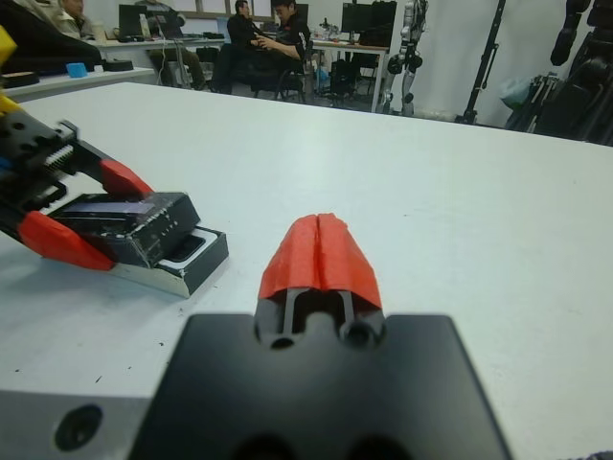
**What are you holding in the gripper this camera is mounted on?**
Nothing; the red-tipped fingers in front of the camera are closed on empty space.

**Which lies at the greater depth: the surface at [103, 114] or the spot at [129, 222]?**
The surface at [103, 114].

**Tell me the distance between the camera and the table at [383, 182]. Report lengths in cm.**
36.3 cm.

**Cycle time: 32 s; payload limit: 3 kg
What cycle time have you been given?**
32 s

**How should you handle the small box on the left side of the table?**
Grip it gently by its sides so that the box isn't crushed.

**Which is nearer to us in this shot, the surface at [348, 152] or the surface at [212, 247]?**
The surface at [212, 247].

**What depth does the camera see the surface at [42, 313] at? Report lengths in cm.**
16.9 cm.

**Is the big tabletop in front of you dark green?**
No, it's white.

